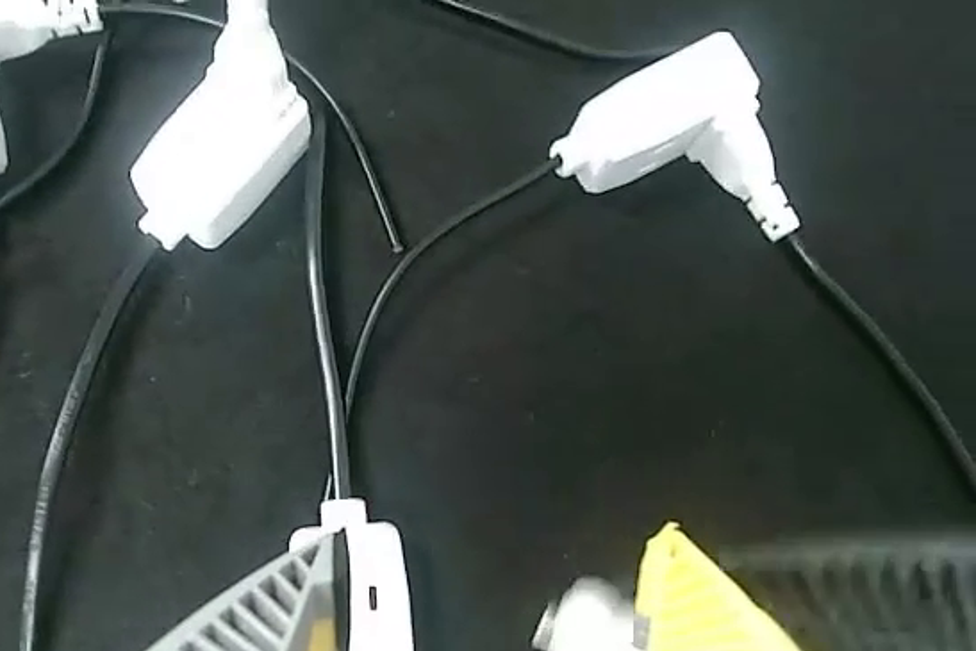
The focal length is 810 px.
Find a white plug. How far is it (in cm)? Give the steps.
Pixel: (232, 141)
Opposite edges: (166, 246), (281, 55)
Size in the image = √((281 - 166)² + (246 - 55)²) = 223 px
Real size ≈ 6.0 cm
Distance = focal length × real size / size in the image = 810 × 6.0 / 223 = 21.8 cm
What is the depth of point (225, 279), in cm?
23.4
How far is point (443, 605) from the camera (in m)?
0.22
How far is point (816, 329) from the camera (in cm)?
23.8
